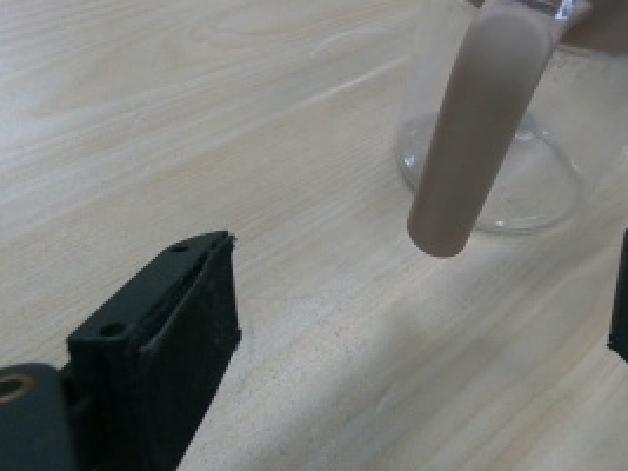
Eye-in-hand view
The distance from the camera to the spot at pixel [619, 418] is 13.8 cm.
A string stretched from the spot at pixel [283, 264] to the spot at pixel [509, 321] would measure 7.4 cm.
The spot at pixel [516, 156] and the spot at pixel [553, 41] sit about 5.5 cm from each other.
